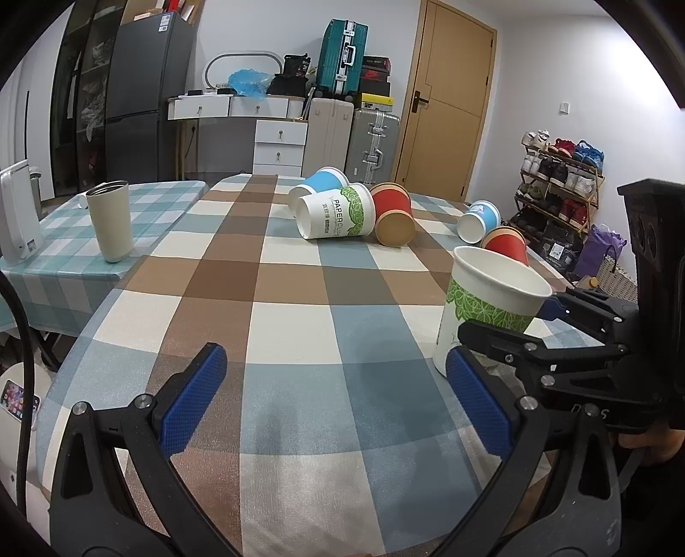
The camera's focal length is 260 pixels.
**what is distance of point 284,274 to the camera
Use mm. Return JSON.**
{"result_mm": 267}

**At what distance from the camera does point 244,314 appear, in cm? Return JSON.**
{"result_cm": 20.8}

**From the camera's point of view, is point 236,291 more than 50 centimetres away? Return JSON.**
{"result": false}

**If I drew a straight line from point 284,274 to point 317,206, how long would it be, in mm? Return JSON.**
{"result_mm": 97}

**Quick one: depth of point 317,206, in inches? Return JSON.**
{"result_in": 12.2}

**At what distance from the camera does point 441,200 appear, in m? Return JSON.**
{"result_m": 0.664}

